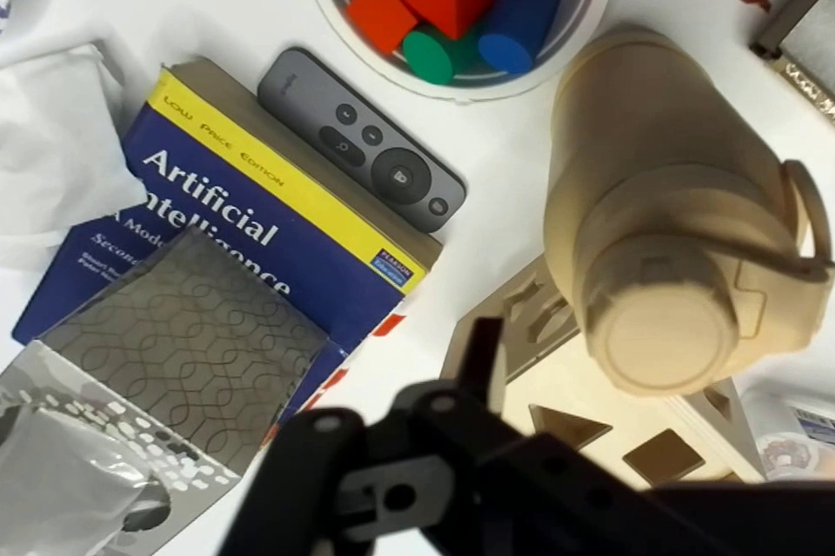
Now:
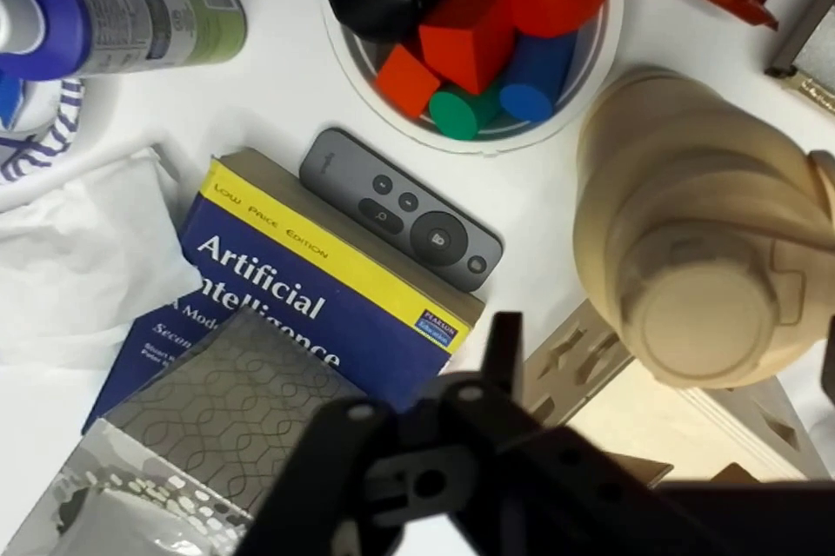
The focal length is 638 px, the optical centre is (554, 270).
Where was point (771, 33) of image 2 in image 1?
[762, 13]
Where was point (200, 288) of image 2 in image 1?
[144, 203]
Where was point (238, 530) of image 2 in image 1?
[181, 460]
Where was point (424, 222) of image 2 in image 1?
[386, 158]
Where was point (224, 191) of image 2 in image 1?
[175, 105]
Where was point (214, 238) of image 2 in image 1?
[161, 152]
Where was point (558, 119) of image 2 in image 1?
[537, 74]
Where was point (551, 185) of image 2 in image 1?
[521, 135]
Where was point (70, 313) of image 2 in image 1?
out of view
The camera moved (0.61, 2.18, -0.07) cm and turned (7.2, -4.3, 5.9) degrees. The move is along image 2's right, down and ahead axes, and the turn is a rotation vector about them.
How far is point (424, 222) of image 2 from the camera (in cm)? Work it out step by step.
Same point in image 1: (386, 158)
Lens distortion: small
Corrected for the turn = (386, 158) rotated by (-7.2, 4.3, -5.9) degrees = (432, 255)
Disparity in y = 255 - 222 = 33 px
Pixels from centre = 255 - 270 = -15 px
Depth = (focal length * move down - pixels from centre * move ahead) / disparity = (638 * 2.18 - (-15) * (-0.07)) / 33 = (1390.84 - 1.05) / 33 = 1389.79 / 33 = 42.1 cm
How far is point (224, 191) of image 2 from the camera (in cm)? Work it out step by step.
Same point in image 1: (175, 105)
Lens distortion: small
Corrected for the turn = (175, 105) rotated by (-7.2, 4.3, -5.9) degrees = (234, 228)
Disparity in y = 228 - 191 = 37 px
Pixels from centre = 228 - 270 = -42 px
Depth = (focal length * move down - pixels from centre * move ahead) / disparity = (638 * 2.18 - (-42) * (-0.07)) / 37 = (1390.84 - 2.94) / 37 = 1387.9 / 37 = 37.5 cm
